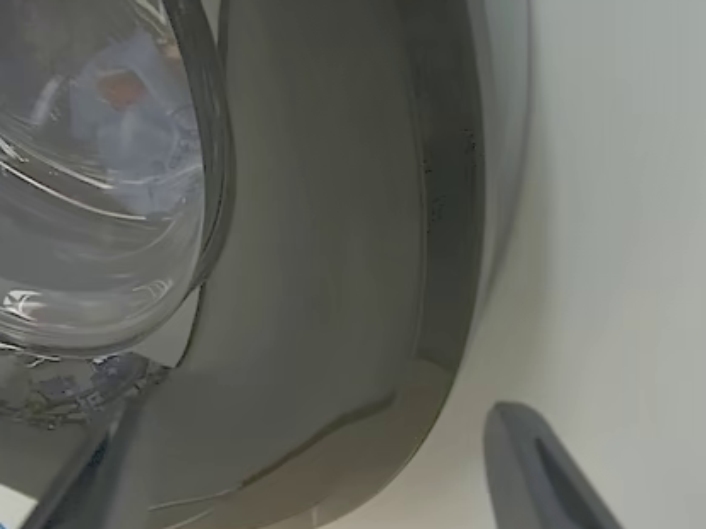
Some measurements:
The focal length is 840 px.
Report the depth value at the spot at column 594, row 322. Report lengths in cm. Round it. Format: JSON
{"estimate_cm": 25}

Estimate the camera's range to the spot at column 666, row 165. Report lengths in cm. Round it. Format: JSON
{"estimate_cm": 21}

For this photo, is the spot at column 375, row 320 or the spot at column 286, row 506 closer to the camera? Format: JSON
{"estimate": "spot at column 375, row 320"}

